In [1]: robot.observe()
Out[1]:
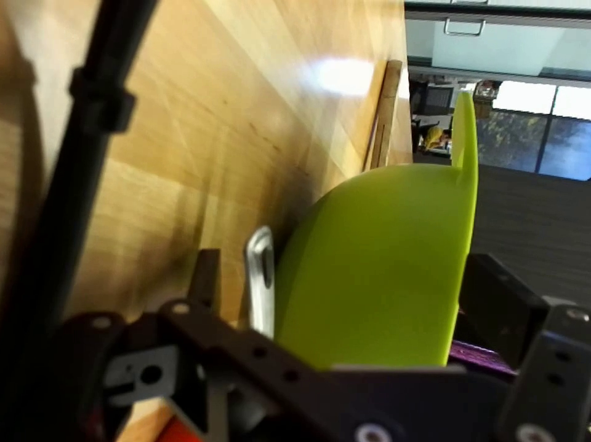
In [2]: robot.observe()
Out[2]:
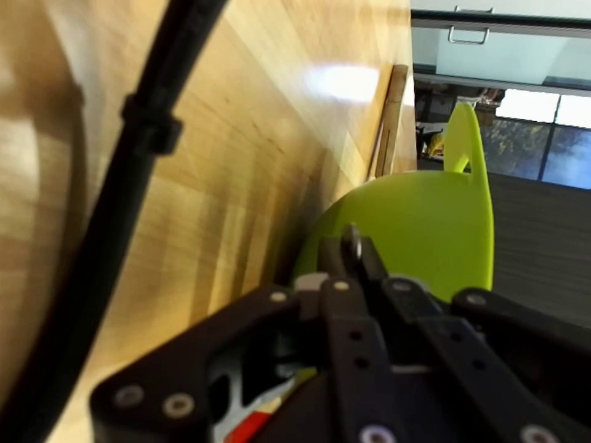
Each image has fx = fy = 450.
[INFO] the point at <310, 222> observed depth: 27 centimeters
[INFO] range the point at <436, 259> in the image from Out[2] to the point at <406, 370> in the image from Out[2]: 9 centimeters
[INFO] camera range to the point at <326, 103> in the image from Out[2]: 25 centimeters
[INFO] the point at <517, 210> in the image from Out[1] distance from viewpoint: 135 centimeters
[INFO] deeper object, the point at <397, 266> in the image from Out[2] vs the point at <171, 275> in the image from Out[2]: the point at <397, 266> in the image from Out[2]
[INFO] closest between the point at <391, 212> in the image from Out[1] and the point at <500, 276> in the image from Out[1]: the point at <500, 276> in the image from Out[1]
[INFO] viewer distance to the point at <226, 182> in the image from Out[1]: 17 centimeters
